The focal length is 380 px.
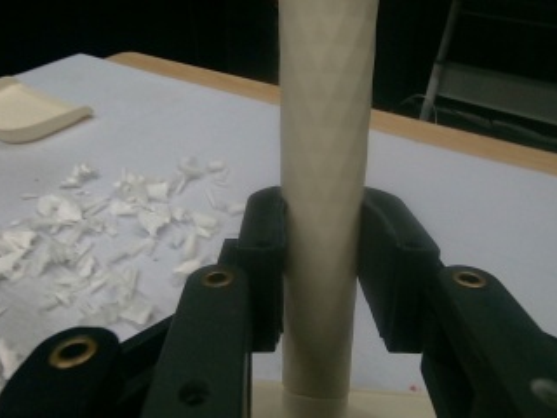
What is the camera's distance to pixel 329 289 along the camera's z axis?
0.313 ft

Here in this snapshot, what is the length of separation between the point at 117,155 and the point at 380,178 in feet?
0.919

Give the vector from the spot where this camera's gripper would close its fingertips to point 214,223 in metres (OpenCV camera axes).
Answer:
(-0.067, 0.006, 0.217)

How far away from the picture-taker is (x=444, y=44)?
1.485 m

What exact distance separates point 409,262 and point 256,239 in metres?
0.031

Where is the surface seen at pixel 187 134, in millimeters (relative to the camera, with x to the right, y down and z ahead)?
(-107, -87, 449)

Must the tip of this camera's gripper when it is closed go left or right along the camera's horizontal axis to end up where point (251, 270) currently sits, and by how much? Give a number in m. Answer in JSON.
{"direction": "left", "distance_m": 0.018}

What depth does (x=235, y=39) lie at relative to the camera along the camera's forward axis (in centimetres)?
168.5

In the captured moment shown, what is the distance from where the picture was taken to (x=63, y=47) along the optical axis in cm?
123.0

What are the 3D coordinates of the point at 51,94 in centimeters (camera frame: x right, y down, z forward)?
(-31.6, -15.9, 53.3)

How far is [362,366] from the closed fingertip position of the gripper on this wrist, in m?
0.155

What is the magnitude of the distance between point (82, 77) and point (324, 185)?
61.3 cm

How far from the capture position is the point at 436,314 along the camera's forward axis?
0.230ft

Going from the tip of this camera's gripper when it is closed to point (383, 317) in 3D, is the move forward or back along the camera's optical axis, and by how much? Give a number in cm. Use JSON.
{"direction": "back", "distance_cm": 3.3}

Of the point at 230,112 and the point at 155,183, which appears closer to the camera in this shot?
the point at 155,183

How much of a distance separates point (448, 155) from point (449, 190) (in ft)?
0.220

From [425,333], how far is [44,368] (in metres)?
0.067

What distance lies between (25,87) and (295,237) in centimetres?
59.6

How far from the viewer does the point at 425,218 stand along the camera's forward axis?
0.337 m

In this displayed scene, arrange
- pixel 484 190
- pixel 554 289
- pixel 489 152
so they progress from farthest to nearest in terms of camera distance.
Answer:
pixel 489 152 > pixel 484 190 > pixel 554 289

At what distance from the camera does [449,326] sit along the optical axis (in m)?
0.064

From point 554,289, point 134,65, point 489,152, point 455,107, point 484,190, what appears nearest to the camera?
point 554,289

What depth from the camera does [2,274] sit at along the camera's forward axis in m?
0.282

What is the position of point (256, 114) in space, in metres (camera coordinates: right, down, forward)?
(-0.028, -0.123, 0.493)

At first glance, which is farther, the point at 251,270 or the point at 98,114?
the point at 98,114

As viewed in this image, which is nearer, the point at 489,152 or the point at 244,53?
the point at 489,152

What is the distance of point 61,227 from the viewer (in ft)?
1.051
